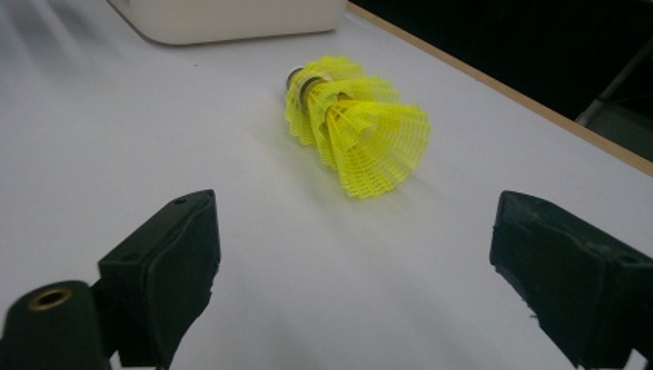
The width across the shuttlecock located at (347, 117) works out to 6.3 cm.
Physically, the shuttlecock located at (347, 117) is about 10.0 cm in length.
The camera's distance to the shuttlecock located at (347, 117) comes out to 20.0 cm.
